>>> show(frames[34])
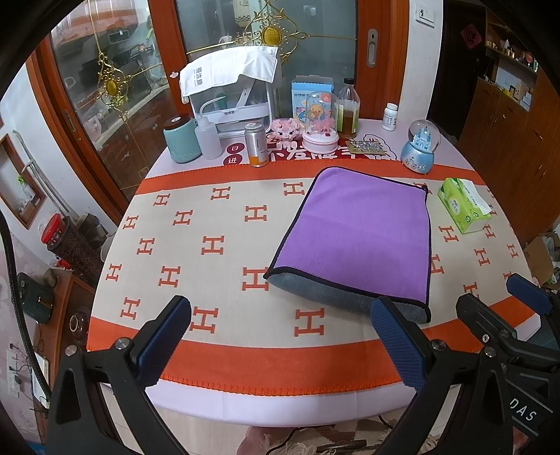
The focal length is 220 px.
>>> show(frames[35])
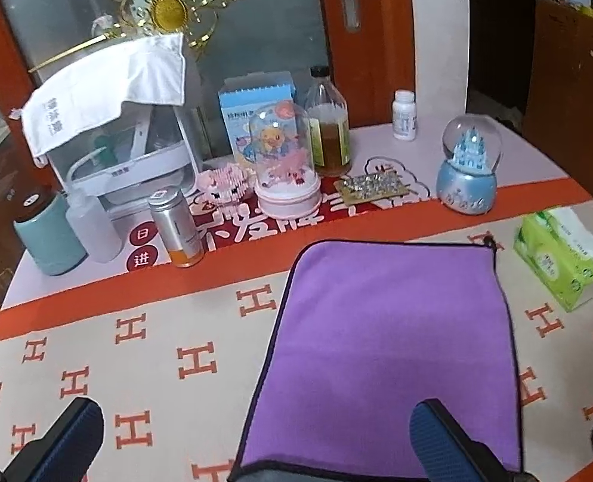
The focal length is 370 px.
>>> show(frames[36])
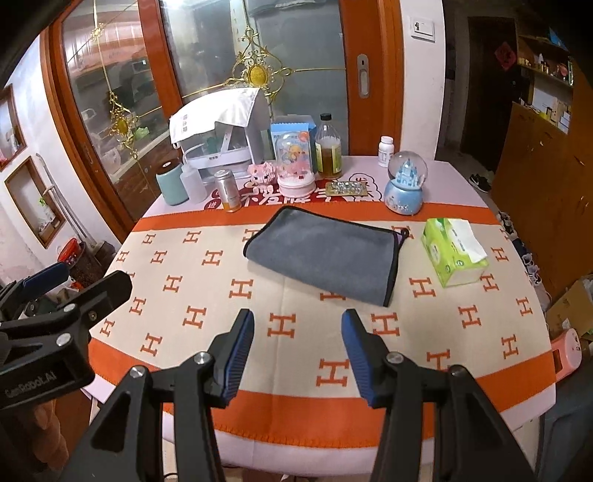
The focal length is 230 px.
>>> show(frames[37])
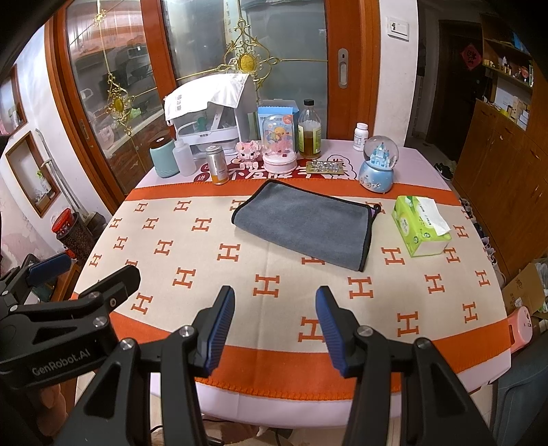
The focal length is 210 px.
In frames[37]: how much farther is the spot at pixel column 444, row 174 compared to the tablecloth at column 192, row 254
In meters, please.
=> 1.335 m
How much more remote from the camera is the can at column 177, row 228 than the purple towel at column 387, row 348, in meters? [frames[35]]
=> 0.095 m
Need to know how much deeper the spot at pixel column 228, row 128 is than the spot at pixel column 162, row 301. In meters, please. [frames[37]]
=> 0.267 m
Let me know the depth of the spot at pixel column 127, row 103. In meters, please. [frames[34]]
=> 0.640 m
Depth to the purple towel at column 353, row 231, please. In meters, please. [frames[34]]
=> 0.406 m
